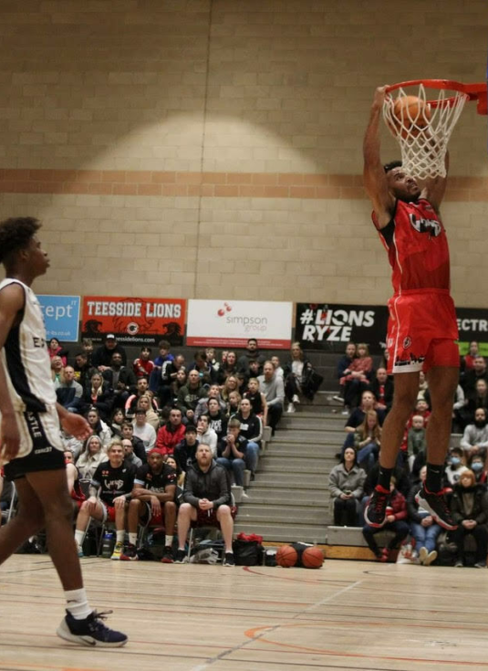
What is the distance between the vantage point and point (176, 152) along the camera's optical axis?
68.6ft

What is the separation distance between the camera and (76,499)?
13.8 meters

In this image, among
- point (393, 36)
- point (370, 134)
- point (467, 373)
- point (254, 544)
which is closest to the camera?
point (370, 134)

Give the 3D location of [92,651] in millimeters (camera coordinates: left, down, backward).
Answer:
(749, 1562, -4812)

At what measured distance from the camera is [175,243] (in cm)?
2075

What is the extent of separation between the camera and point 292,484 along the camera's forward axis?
52.5 feet

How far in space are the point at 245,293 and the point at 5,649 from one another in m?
15.8

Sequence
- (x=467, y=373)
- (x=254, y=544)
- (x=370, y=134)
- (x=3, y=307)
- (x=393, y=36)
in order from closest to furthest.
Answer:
(x=3, y=307) → (x=370, y=134) → (x=254, y=544) → (x=467, y=373) → (x=393, y=36)

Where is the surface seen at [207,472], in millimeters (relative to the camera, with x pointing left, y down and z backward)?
(508, 1906, -13547)

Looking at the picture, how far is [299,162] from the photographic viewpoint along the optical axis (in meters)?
20.5

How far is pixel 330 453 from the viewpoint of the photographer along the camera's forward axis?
1709 cm

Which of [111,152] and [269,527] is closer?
[269,527]

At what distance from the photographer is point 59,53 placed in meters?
21.4

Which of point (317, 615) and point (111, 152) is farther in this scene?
point (111, 152)

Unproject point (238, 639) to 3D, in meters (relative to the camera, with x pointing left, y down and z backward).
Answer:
(0.03, 1.71, -5.49)

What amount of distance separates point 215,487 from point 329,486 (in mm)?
2192

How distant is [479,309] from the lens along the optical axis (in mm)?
19531

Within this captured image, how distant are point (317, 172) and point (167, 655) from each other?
1659cm

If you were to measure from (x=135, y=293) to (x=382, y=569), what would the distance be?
9.89m

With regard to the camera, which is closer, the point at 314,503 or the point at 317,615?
the point at 317,615

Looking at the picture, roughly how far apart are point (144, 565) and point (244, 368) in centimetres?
677

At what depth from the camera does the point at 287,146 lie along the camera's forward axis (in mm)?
20547

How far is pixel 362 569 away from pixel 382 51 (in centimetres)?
1200
